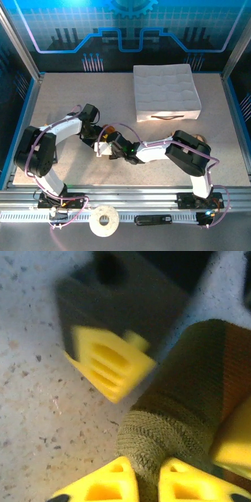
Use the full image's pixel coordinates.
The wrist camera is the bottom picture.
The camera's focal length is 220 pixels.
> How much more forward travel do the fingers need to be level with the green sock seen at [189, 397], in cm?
2
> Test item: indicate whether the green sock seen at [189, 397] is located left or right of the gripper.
right
